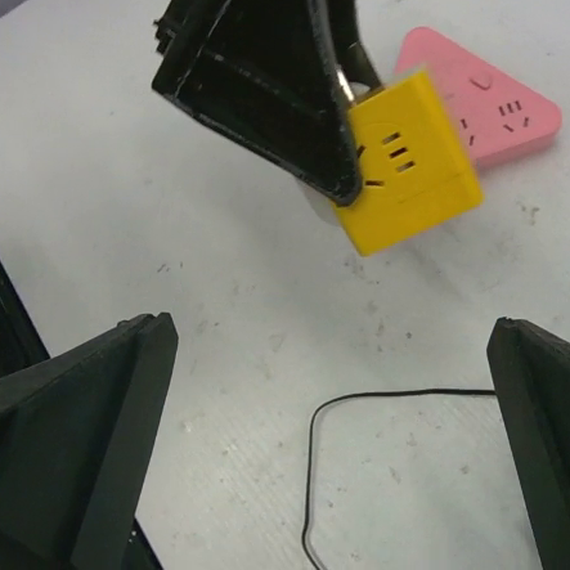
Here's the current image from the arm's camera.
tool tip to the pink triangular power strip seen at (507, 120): 0.308 meters
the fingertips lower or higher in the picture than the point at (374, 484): higher
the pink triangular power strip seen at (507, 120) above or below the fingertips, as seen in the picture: above
